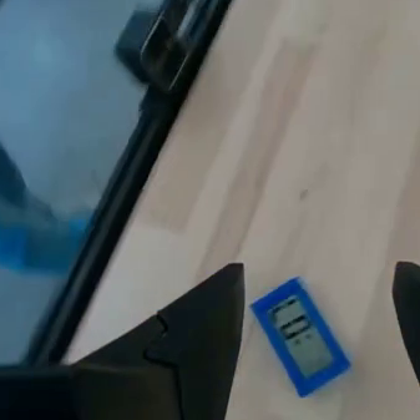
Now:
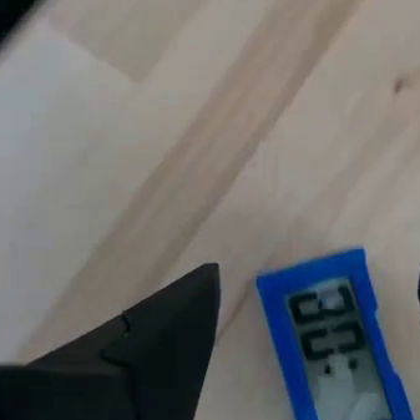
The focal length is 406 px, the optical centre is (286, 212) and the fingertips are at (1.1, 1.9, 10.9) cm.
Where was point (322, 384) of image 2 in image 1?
[296, 350]
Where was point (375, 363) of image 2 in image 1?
[318, 333]
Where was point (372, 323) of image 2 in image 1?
[311, 313]
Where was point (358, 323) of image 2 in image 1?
[306, 315]
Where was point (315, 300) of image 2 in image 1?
[283, 309]
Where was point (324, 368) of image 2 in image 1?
[295, 341]
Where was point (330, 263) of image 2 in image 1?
[286, 287]
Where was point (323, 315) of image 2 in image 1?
[288, 316]
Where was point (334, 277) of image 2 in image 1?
[290, 295]
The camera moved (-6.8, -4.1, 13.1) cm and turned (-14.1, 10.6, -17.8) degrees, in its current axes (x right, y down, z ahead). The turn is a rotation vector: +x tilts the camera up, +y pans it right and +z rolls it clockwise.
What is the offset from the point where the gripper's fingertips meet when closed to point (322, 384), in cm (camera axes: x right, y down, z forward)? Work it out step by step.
Match in image 1: (296, 350)
Lens distortion: small
With the camera's turn undone = (296, 350) rotated by (14.1, -10.6, 17.8) degrees = (196, 233)
Disparity in y = 233 - 384 = -151 px
Pixels from centre = 233 - 212 = 21 px
Depth = (focal length * move down - pixels from centre * move ahead) / disparity = (406 * (-4.1) - 21 * 13.1) / (-151) = (-1664.6 - 275.1) / (-151) = -1939.7 / (-151) = 12.8 cm
Right of the camera = (x - centre x) * depth / focal length = (322 - 286) * 12.8 / 406 = 1.1 cm
Down from the camera = (y - centre y) * depth / focal length = (384 - 212) * 12.8 / 406 = 5.4 cm
From the fingertips = (right, down, depth) - fingertips = (1.1, 5.4, 12.8) - (1.1, 1.9, 10.9) = (0.0, 3.5, 1.9) cm
Between the fingers? no
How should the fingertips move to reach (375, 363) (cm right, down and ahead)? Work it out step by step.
Match in image 1: (318, 333)
Lens distortion: small
With the camera's turn undone = (318, 333) rotated by (14.1, -10.6, 17.8) degrees = (221, 224)
Disparity in x = 221 - 375 = -154 px
Pixels from centre = 221 - 286 = -65 px
Depth = (focal length * move right - pixels from centre * move ahead) / disparity = (406 * (-6.8) - (-65) * 13.1) / (-154) = (-2760.8 - (-851.5)) / (-154) = -1909.3 / (-154) = 12.4 cm
Right of the camera = (x - centre x) * depth / focal length = (375 - 286) * 12.4 / 406 = 2.7 cm
Down from the camera = (y - centre y) * depth / focal length = (363 - 212) * 12.4 / 406 = 4.6 cm
From the fingertips = (right, down, depth) - fingertips = (2.7, 4.6, 12.4) - (1.1, 1.9, 10.9) = (1.6, 2.7, 1.5) cm
Between the fingers? no
